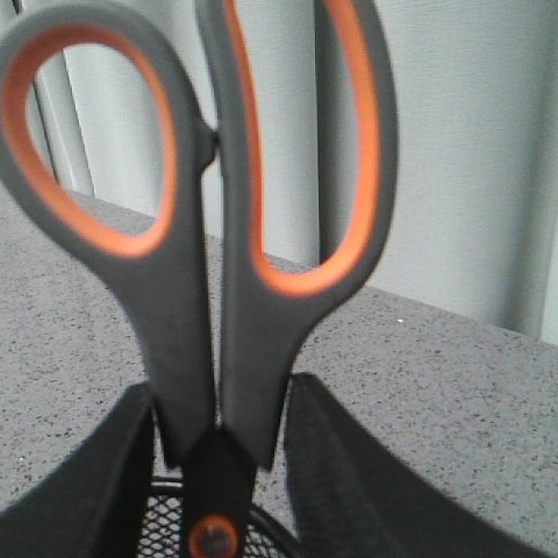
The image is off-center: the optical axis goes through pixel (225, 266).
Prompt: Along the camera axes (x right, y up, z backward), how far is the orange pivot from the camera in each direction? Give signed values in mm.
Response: [-2, -52, -111]

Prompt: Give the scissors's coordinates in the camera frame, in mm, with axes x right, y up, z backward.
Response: [-4, 0, -94]

